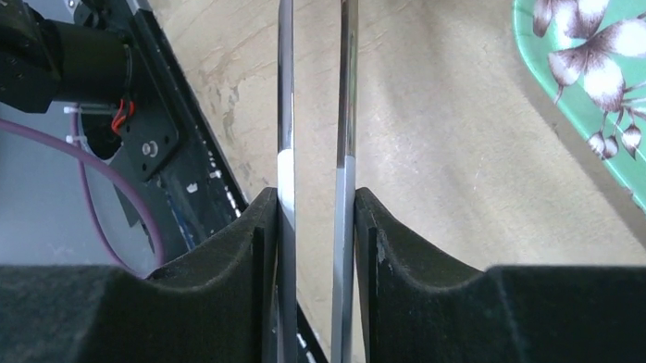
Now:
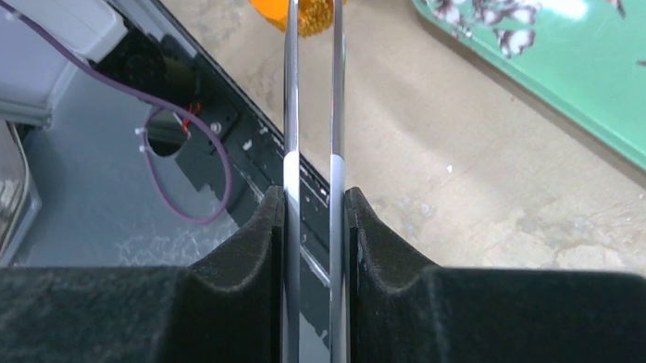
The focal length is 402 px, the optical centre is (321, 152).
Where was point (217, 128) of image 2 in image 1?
[151, 150]
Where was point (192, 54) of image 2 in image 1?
[133, 10]
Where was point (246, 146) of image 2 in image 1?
[191, 189]
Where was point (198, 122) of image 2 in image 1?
[128, 132]
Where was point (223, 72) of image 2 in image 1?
[173, 51]
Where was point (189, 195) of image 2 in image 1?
[121, 227]
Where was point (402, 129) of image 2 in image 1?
hidden
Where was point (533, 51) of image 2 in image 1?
out of view
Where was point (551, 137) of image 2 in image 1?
out of view
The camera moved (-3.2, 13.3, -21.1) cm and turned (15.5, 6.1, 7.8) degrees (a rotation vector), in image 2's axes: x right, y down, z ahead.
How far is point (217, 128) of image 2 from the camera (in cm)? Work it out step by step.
In image 1: (151, 150)
Lens distortion: small
Without the rotation = (151, 150) rotated by (-15.5, -6.1, -7.8) degrees = (98, 293)
Parallax in y = 293 - 128 = 165 px
Pixels from centre = 293 - 152 = 141 px
Depth = (focal length * move down - pixels from centre * move ahead) / parallax = (402 * 13.3 - 141 * (-21.1)) / 165 = (5346.6 - (-2975.1)) / 165 = 8321.7 / 165 = 50.4 cm
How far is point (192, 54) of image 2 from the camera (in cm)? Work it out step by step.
In image 1: (133, 10)
Lens distortion: small
Without the rotation = (133, 10) rotated by (-15.5, -6.1, -7.8) degrees = (78, 149)
Parallax in x = 78 - 192 = -114 px
Pixels from centre = 78 - 321 = -243 px
Depth = (focal length * move right - pixels from centre * move ahead) / parallax = (402 * (-3.2) - (-243) * (-21.1)) / (-114) = (-1286.4 - 5127.3) / (-114) = -6413.7 / (-114) = 56.3 cm
